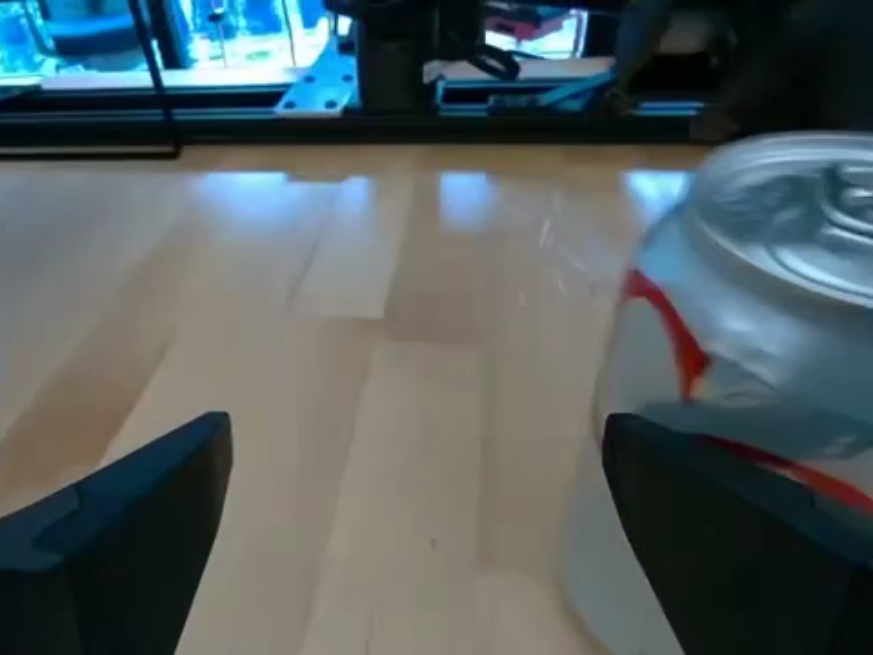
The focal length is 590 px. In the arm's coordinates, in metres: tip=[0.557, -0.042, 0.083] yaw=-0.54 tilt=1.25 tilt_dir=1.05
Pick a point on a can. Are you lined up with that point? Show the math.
Can: pixel (773, 353)
Where the gripper would land if lowered vertically: (417, 643)
Error right in the image ≈ 0.054 m
Error up in the image ≈ -0.006 m (measured in the arm's xy plane; from this camera angle, the point appears above the landing spot)
Image right, in the arm's axes = (cos(yaw), sin(yaw)) = (cos(-0.54), sin(-0.54)) = (0.858, -0.514)
Image up, in the arm's axes = (-sin(yaw), cos(yaw)) = (0.514, 0.858)
Move = error right × image right + error up × image up = 0.054 × (0.858, -0.514) + (-0.006) × (0.514, 0.858) = (0.043, -0.033) m
Goal = tip + move = (0.557, -0.042) + (0.043, -0.033) = (0.600, -0.075) m
Length of the move = √(0.043² + (-0.033)²) = 0.054 m
Lined up (within 0.02 m)? 0.054 ≥ 0.02, so no
